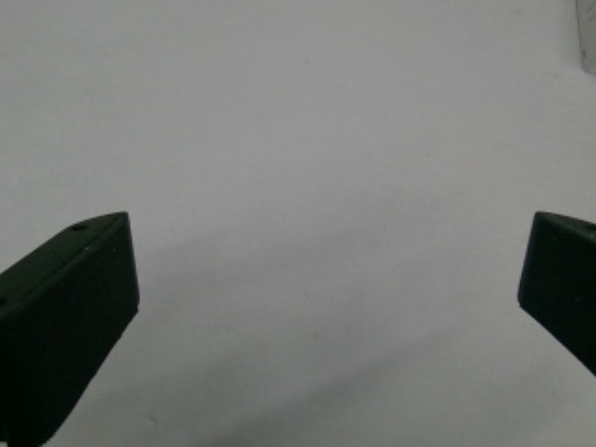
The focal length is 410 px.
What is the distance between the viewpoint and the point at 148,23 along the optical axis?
0.506 feet

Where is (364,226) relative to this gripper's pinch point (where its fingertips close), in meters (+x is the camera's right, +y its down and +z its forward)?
(0.009, -0.001, 0.012)

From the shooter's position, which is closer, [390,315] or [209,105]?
[390,315]

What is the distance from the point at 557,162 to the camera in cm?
14.6

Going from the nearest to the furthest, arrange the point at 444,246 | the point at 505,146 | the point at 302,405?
the point at 302,405 < the point at 444,246 < the point at 505,146

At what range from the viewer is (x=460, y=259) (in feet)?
0.401

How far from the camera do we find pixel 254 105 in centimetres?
14.1

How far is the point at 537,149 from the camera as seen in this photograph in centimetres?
14.8

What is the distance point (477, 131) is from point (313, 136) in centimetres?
6.2

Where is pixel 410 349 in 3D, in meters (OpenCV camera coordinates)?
(0.030, 0.034, 0.107)

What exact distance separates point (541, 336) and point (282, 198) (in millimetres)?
85

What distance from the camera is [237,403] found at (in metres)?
0.096

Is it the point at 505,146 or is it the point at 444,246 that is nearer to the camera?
the point at 444,246

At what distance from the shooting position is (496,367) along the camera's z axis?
10.8 cm

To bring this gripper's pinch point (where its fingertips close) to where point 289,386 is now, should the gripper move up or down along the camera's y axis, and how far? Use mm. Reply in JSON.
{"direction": "down", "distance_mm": 38}

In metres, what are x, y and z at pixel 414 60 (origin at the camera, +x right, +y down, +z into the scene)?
(0.047, -0.066, 0.163)

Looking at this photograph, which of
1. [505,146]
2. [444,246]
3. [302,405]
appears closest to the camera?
[302,405]

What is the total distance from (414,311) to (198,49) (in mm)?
120

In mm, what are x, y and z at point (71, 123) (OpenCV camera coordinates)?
(-72, -32, 128)

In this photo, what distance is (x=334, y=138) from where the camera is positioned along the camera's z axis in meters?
0.138

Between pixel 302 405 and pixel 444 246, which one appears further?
pixel 444 246

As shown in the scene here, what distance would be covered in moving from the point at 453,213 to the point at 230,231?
0.233 ft

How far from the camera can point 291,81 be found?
5.85 inches

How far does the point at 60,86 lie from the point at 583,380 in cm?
18.3

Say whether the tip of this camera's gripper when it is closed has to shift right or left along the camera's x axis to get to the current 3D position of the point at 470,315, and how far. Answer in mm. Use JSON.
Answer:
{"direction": "right", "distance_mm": 38}

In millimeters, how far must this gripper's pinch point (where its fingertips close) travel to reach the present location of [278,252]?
18

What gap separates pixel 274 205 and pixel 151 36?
85 millimetres
